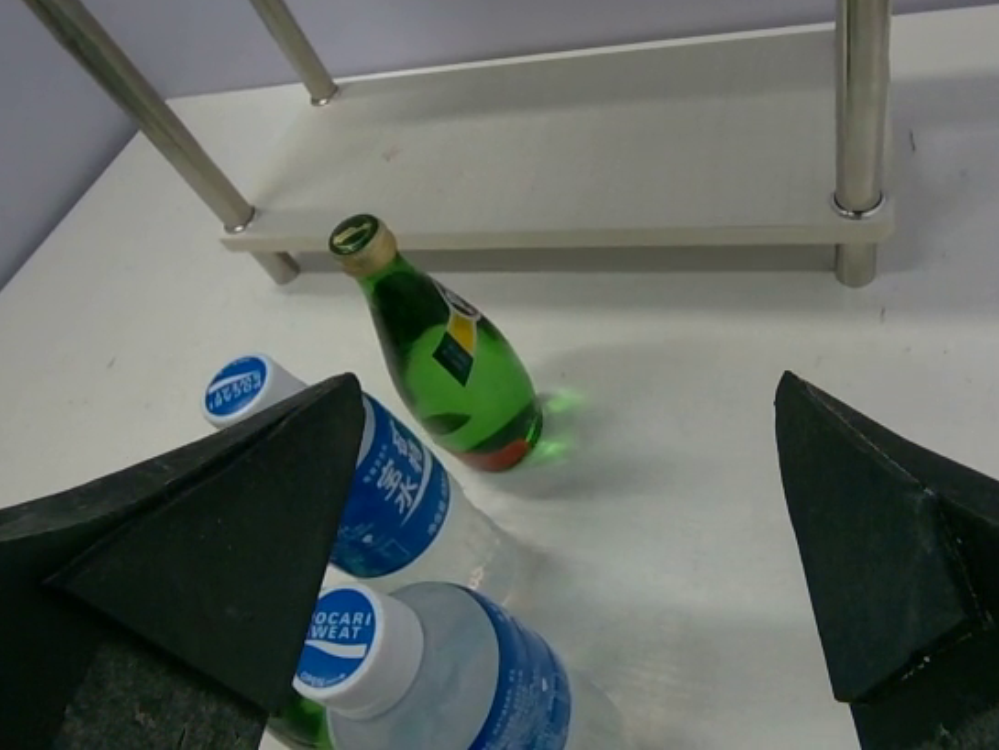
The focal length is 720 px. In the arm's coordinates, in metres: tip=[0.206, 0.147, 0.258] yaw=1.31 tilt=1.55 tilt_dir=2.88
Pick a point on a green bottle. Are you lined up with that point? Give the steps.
Green bottle: at (455, 369)
Spot straight below the gripper: (726, 670)
Offset right in the image ~ -0.110 m
Offset up in the image ~ 0.127 m
Image right, in the arm's axes = (cos(yaw), sin(yaw)) = (cos(1.31), sin(1.31)) = (0.258, 0.966)
Image up, in the arm's axes = (-sin(yaw), cos(yaw)) = (-0.966, 0.258)
Move = offset right * image right + offset up * image up = -0.110 * (0.258, 0.966) + 0.127 * (-0.966, 0.258) = (-0.151, -0.073) m
New position = tip + move = (0.206, 0.147) + (-0.151, -0.073) = (0.055, 0.074) m
Length of the move = sqrt((-0.151)**2 + (-0.073)**2) = 0.168 m
Lined up (within 0.02 m)? 0.168 >= 0.02, so no
